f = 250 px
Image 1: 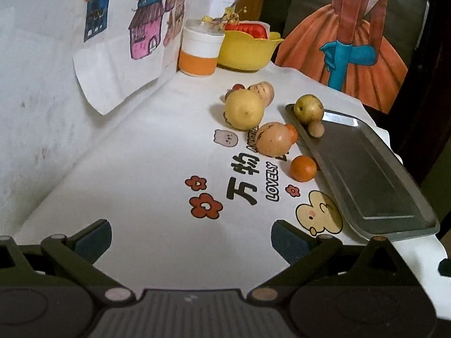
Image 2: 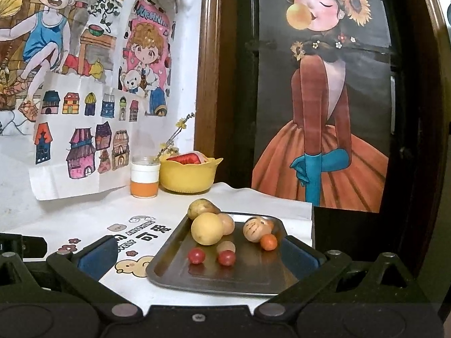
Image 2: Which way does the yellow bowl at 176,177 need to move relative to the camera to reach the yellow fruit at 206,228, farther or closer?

Closer.

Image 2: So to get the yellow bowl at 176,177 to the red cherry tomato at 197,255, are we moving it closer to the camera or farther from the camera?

Closer.

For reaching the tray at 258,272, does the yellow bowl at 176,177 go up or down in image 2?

Down.

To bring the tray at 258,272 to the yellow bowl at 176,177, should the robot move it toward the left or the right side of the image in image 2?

Left.

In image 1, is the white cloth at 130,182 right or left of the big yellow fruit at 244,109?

Left.

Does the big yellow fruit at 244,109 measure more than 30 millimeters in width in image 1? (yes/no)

Yes.

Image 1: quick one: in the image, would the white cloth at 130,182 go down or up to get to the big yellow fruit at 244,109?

Up.

